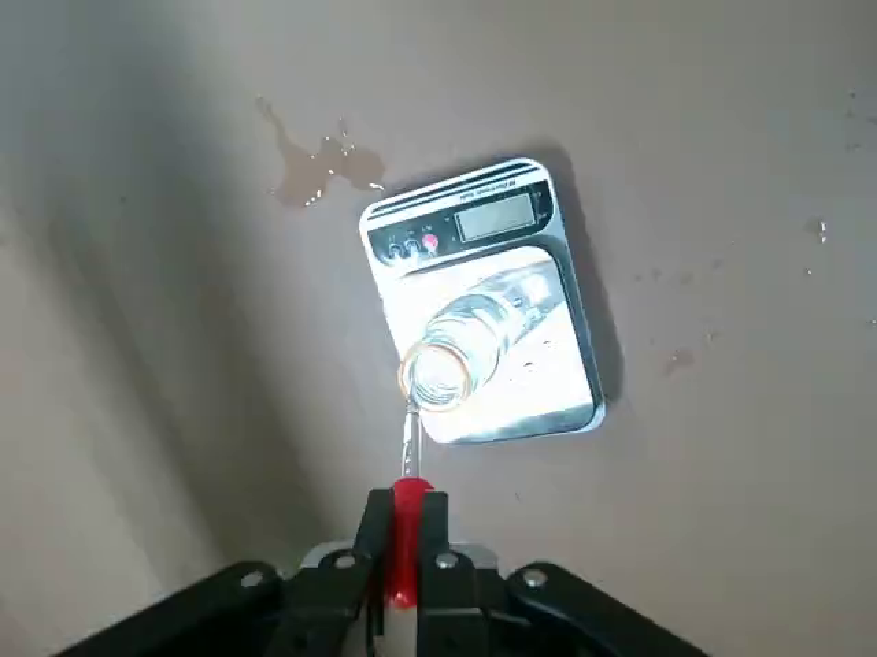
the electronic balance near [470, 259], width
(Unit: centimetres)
My estimate is 14 centimetres.
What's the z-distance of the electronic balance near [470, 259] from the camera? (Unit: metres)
Roughly 0.38 metres.
